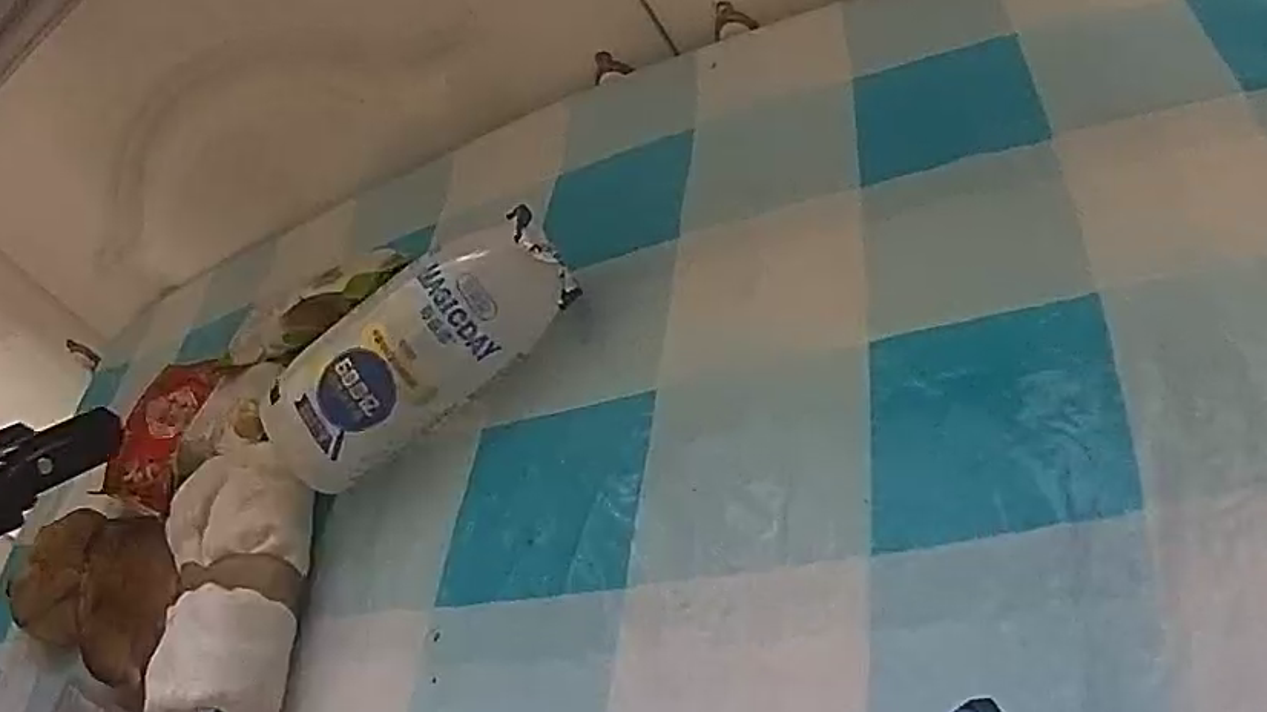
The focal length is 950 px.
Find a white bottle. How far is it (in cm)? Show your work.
Pixel: (465, 309)
Endpoints: (277, 458), (547, 245)
Span in the image = sqrt((547 - 277)^2 + (458 - 245)^2) = 344 px
Real span ≈ 9.6 cm
Depth = focal length * real span / span in the image = 950 * 9.6 / 344 = 26.5 cm
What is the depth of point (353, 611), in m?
0.253
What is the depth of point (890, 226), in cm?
23.0
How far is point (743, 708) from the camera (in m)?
0.178
